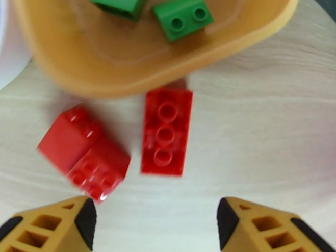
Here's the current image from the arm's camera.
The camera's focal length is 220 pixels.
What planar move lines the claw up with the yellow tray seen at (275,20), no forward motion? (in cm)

6 centimeters to the right, then 8 centimeters up

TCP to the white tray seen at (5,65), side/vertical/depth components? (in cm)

10 centimeters to the left, then 6 centimeters up, then 5 centimeters forward

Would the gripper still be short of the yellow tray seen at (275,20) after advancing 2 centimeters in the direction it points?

yes

